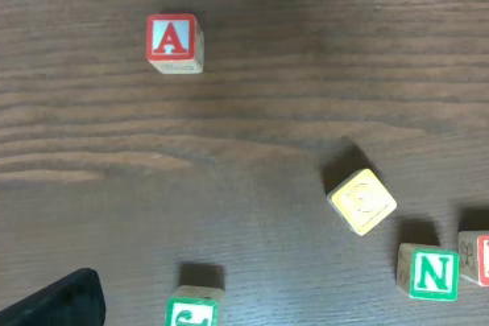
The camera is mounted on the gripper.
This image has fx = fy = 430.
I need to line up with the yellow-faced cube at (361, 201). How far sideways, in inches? 1.4in right
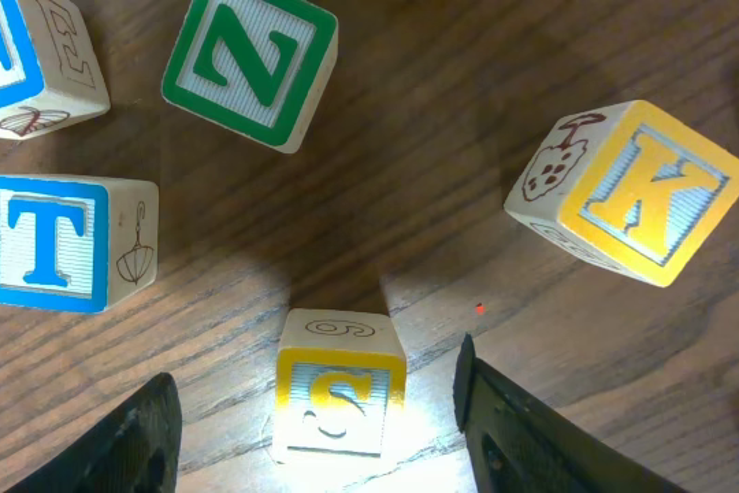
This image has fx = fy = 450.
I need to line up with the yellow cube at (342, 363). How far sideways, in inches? 0.3in right
